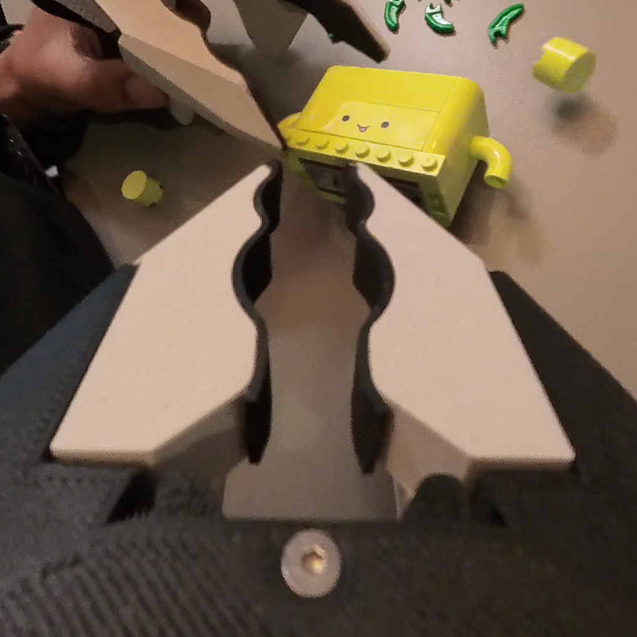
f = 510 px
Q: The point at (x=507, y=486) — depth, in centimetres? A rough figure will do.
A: Roughly 7 cm from the viewpoint.
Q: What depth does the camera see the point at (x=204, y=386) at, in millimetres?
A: Estimated at 75 mm.
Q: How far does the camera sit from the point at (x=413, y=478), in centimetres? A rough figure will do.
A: I'd say 8 cm.
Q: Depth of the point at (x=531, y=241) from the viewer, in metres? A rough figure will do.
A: That's 0.17 m.
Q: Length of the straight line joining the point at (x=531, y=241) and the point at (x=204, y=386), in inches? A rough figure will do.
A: Close to 5 in.
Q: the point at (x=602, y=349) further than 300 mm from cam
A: nope
